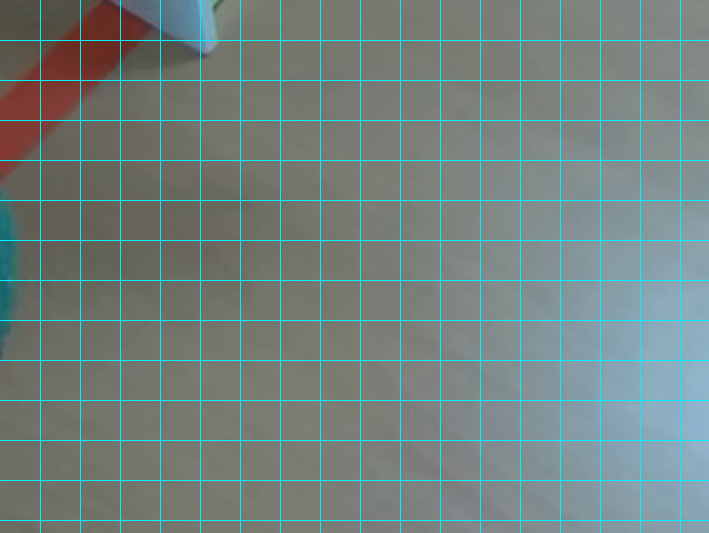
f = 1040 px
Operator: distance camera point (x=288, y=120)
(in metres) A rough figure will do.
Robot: 0.33 m
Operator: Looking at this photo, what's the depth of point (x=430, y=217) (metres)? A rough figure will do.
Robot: 0.31 m
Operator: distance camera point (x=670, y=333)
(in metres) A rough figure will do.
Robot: 0.29 m
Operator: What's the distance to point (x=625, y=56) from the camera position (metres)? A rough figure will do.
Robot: 0.33 m
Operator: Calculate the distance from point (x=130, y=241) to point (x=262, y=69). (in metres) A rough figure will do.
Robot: 0.07 m
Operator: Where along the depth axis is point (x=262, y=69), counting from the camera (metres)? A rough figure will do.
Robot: 0.34 m
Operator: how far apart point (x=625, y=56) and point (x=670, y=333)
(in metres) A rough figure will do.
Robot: 0.10 m
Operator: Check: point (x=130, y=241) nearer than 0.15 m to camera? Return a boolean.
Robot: False
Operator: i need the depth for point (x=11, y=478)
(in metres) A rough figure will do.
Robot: 0.29 m
